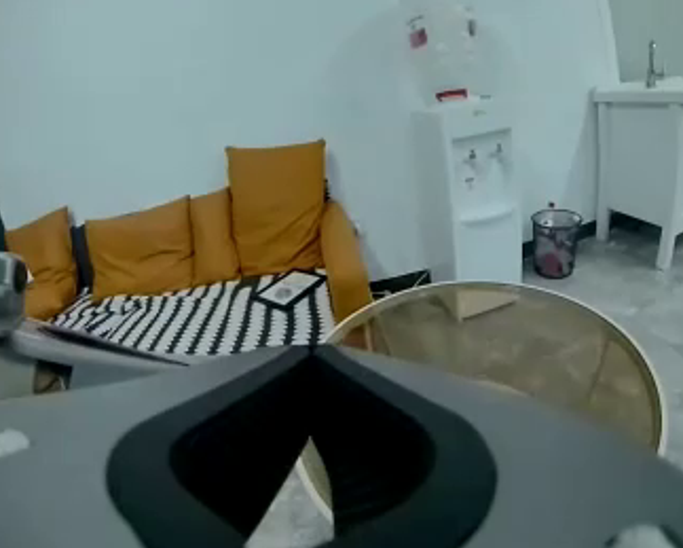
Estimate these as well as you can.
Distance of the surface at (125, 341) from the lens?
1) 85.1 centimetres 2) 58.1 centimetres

1)

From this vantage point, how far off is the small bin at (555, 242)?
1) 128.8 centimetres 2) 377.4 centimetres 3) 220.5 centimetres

1)

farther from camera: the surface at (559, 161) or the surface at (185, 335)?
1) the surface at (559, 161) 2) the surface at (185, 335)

1)

